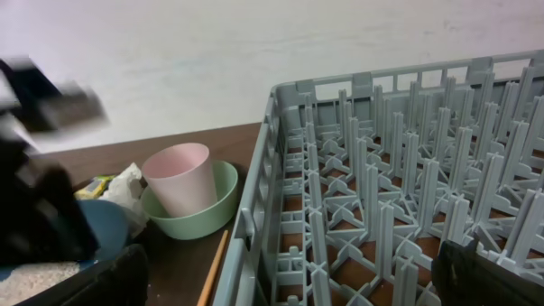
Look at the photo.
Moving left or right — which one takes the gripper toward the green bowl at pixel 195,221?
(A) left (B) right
(A) left
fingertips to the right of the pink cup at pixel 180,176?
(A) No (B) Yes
(B) Yes
